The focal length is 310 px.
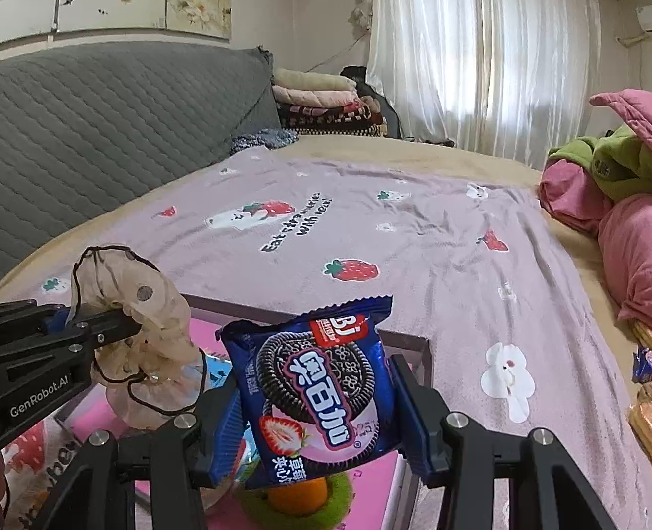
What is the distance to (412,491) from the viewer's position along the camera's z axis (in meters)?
0.153

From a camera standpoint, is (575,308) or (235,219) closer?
(575,308)

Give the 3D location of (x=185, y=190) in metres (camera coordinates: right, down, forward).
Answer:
(-0.378, -0.205, 0.745)

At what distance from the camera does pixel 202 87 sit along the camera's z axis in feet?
3.516

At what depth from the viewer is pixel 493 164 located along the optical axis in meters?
1.154

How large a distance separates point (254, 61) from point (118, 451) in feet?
6.196

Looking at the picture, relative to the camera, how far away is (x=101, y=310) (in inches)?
5.34

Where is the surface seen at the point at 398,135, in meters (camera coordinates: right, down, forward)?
(0.613, -1.099, 2.359)

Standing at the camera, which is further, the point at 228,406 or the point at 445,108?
the point at 445,108

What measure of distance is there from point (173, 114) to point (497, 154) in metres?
2.475

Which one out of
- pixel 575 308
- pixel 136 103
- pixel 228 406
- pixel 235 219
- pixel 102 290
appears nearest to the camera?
pixel 228 406

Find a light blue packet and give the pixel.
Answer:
(219, 369)

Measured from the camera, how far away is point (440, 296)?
383 millimetres

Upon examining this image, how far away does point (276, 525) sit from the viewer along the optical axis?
13.5 centimetres

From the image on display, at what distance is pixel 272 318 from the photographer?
325 mm

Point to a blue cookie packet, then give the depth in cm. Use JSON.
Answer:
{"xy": [321, 388], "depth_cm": 9.3}

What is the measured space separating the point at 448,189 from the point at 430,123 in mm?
1968

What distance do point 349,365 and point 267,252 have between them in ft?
1.331

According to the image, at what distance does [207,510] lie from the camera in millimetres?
152
